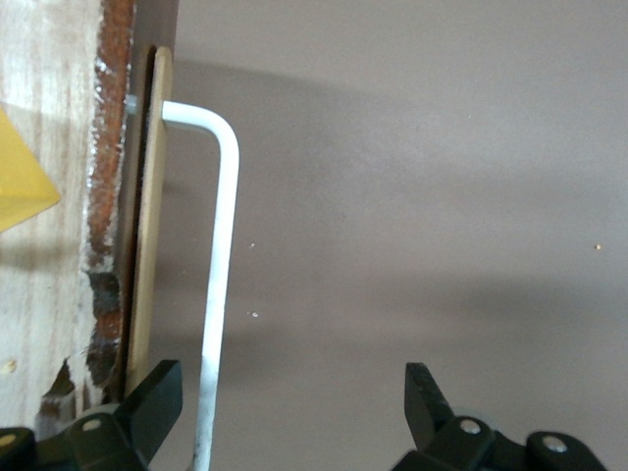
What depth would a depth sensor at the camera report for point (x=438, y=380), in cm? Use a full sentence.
The photo places point (x=438, y=380) at a depth of 33.1 centimetres.

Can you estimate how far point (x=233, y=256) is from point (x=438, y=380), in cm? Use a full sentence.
The estimated distance from point (x=233, y=256) to point (x=438, y=380) is 20.6 centimetres.

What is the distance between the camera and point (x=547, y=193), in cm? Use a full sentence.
From the lens, point (x=547, y=193) is about 33.8 centimetres away.

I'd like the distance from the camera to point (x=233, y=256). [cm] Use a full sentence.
Looking through the camera, point (x=233, y=256) is about 29.5 centimetres away.

